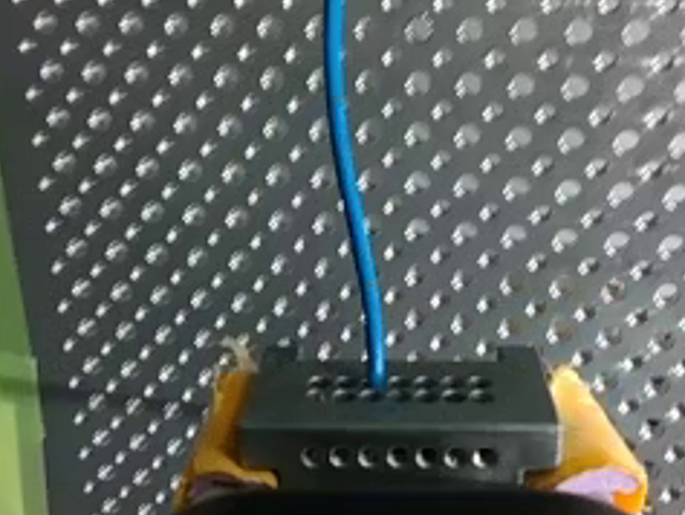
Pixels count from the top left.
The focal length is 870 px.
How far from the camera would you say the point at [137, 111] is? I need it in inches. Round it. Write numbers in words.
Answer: Fifteen inches
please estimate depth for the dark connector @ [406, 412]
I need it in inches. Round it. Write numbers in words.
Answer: Four inches
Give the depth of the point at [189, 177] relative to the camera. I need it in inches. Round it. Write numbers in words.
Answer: Fifteen inches
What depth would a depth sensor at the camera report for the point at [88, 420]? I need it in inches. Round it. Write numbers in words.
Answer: Seventeen inches
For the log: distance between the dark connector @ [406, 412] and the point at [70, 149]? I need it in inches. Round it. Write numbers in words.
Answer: Twelve inches
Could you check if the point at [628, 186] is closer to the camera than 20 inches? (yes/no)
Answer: Yes
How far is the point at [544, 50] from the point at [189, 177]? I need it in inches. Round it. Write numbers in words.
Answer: Six inches
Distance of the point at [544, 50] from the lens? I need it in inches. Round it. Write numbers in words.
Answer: Thirteen inches
